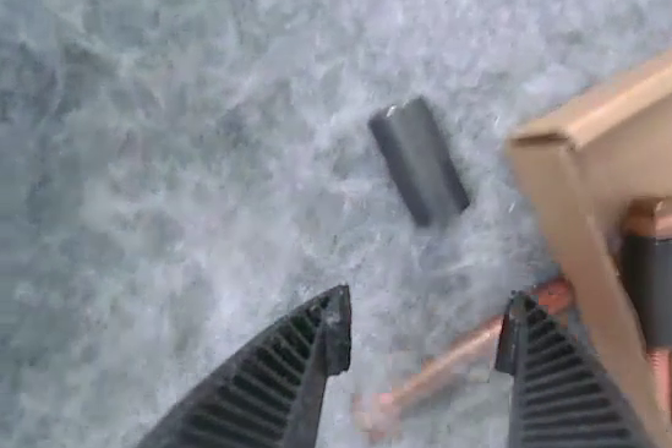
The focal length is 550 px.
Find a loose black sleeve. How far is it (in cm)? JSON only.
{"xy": [419, 162], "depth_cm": 15.5}
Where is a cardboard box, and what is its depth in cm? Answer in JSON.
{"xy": [612, 120], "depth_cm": 13.5}
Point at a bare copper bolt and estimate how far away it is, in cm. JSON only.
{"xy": [459, 365], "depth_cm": 17.9}
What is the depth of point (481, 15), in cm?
16.9
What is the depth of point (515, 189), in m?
0.174
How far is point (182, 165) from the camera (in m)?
0.157
